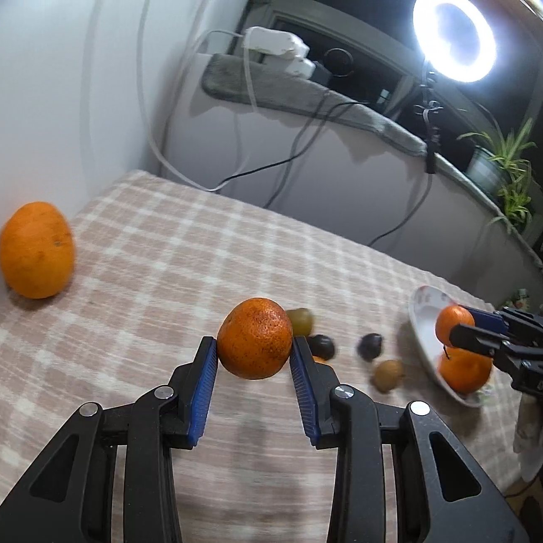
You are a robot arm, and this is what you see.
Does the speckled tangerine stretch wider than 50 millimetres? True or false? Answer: False.
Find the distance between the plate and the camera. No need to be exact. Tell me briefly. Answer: Roughly 270 millimetres.
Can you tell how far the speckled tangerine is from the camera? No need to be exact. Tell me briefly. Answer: About 110 millimetres from the camera.
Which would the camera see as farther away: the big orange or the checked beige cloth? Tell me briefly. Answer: the checked beige cloth
